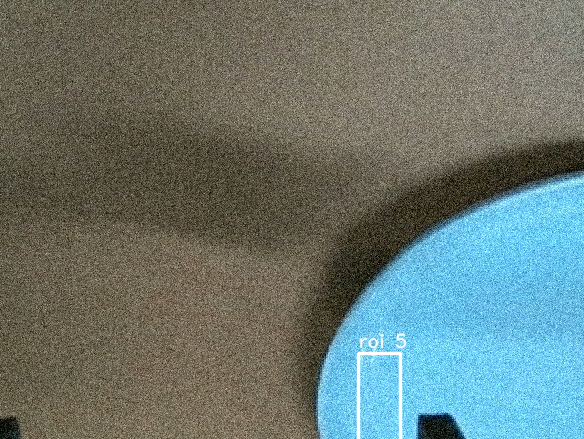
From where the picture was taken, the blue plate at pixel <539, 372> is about 26.6 centimetres away.
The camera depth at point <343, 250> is 24.5 centimetres.
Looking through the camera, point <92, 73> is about 21.5 centimetres away.
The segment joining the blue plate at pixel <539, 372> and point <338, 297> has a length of 8.4 centimetres.
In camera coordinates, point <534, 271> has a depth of 24.1 centimetres.
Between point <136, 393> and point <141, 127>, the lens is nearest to point <141, 127>.
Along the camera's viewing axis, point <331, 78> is 21.3 centimetres out.
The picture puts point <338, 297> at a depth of 25.6 centimetres.
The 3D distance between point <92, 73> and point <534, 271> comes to 16.7 centimetres.
